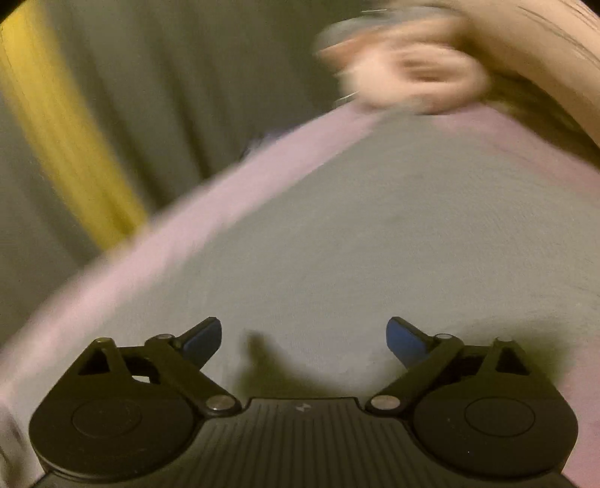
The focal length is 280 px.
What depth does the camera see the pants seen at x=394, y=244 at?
The camera is 196 mm from the pants seen at x=394, y=244.
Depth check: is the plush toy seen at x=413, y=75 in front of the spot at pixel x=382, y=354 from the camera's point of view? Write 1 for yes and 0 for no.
0
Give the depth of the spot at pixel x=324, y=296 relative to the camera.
The depth is 188 mm.
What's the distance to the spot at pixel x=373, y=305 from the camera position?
About 167 mm from the camera.
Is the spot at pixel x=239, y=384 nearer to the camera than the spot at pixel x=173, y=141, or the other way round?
That's the spot at pixel x=239, y=384.
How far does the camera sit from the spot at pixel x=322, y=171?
Maybe 331 mm.
